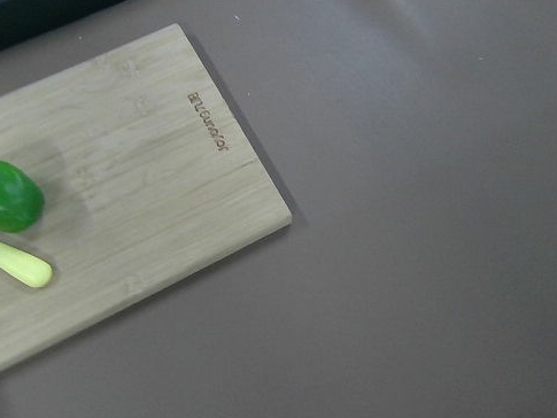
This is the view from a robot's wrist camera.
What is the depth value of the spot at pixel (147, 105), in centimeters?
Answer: Approximately 49.0 cm.
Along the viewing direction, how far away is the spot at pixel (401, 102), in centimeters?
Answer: Approximately 51.3 cm.
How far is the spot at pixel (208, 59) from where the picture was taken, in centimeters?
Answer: About 52.8 cm from the camera.
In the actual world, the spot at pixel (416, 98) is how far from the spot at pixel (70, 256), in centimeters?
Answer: Somewhere around 34.4 cm.
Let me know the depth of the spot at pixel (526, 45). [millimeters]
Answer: Around 540 mm.
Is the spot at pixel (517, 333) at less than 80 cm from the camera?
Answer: yes
